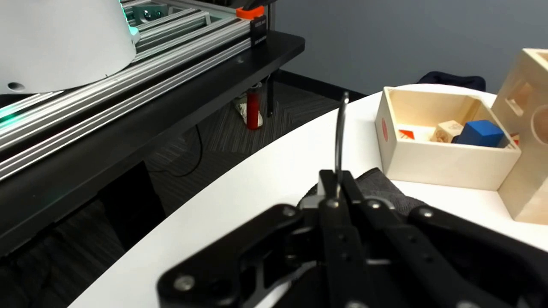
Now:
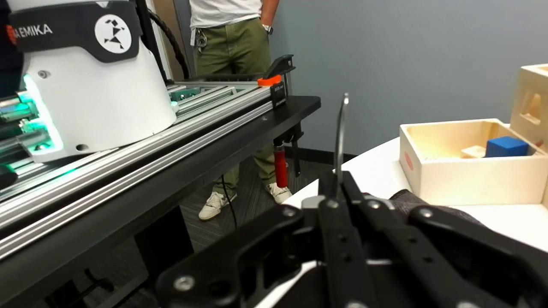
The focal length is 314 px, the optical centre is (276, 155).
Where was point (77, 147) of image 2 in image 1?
[9, 85]
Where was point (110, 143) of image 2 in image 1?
[53, 85]
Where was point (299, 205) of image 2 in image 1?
[267, 163]
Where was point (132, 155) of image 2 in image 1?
[80, 103]
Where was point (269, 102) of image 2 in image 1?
[248, 40]
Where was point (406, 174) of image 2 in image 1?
[379, 141]
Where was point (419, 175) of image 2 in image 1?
[392, 150]
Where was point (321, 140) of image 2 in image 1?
[299, 65]
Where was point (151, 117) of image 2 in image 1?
[104, 55]
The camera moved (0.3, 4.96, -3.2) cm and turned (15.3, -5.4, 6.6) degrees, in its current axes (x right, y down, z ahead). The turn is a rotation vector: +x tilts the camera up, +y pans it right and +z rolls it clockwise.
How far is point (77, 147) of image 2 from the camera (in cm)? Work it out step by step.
Same point in image 1: (9, 85)
Lens distortion: small
Corrected for the turn = (9, 85) rotated by (-15.3, 5.4, -6.6) degrees = (58, 199)
Disparity in y = 199 - 147 = 52 px
Pixels from centre = 199 - 155 = 44 px
Depth = (focal length * move down - pixels from centre * move ahead) / disparity = (314 * 4.96 - 44 * (-3.2)) / 52 = (1557.44 - (-140.8)) / 52 = 1698.24 / 52 = 32.7 cm
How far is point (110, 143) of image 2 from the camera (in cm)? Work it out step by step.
Same point in image 1: (53, 85)
Lens distortion: small
Corrected for the turn = (53, 85) rotated by (-15.3, 5.4, -6.6) degrees = (96, 194)
Disparity in y = 194 - 143 = 51 px
Pixels from centre = 194 - 155 = 39 px
Depth = (focal length * move down - pixels from centre * move ahead) / disparity = (314 * 4.96 - 39 * (-3.2)) / 51 = (1557.44 - (-124.8)) / 51 = 1682.24 / 51 = 33.0 cm
